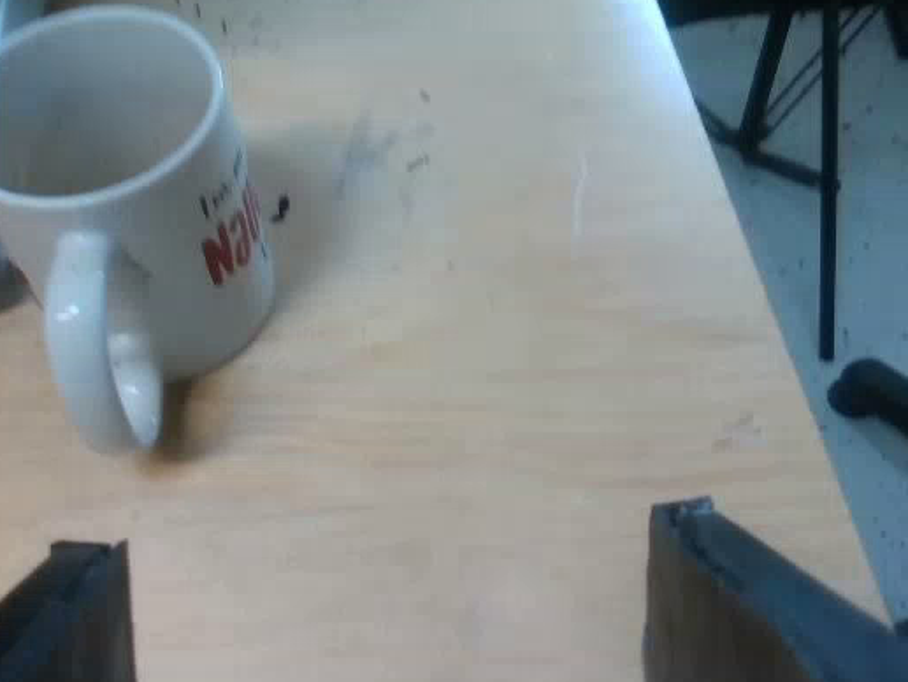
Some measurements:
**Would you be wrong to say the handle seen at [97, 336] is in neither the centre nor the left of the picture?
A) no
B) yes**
B

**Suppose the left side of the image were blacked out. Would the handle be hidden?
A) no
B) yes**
B

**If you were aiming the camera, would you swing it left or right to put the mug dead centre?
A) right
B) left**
B

